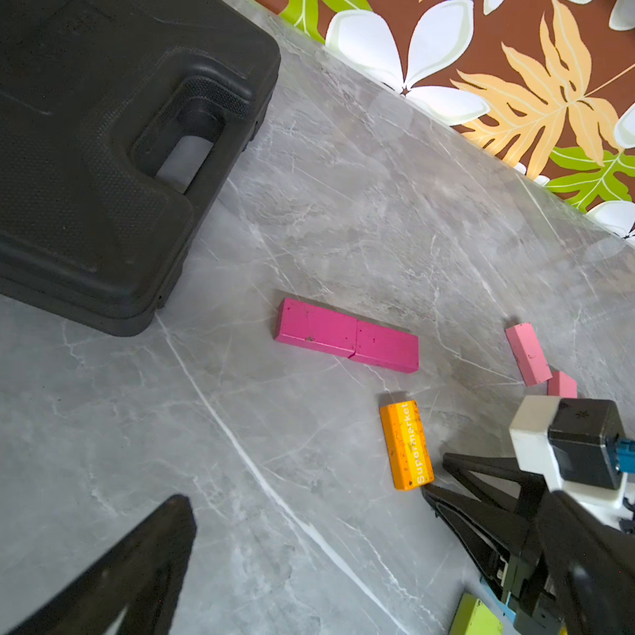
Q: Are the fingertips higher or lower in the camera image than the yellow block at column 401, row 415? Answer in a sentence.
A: In the camera image, the fingertips appear lower than the yellow block at column 401, row 415.
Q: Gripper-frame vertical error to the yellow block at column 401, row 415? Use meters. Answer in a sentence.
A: The up/down offset of the yellow block at column 401, row 415 from the tool axis, in gripper coordinates, is 0.100 meters down.
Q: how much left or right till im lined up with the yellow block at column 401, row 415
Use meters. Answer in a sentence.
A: The horizontal offset in the image from the tool tip to the yellow block at column 401, row 415 is 0.028 meters right.
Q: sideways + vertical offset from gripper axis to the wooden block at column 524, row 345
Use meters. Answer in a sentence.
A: Aligning the claw with the wooden block at column 524, row 345 in the gripper's own frame takes 0.168 meters right and 0.110 meters down.
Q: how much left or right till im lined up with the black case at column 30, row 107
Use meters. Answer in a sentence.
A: The horizontal offset in the image from the tool tip to the black case at column 30, row 107 is 0.162 meters left.
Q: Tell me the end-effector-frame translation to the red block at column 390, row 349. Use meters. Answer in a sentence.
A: The fingertips will meet the red block at column 390, row 349 after a gripper-frame move of 0.021 meters right, 0.067 meters down and 0.184 meters forward.
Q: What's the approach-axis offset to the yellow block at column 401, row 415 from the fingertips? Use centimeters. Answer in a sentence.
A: The forward distance from the fingertips along the tool axis to the yellow block at column 401, row 415 is 14.8 centimeters.
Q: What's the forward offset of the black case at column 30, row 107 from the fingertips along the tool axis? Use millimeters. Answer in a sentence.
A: The axial distance from the jaws to the black case at column 30, row 107 is 133 millimeters.
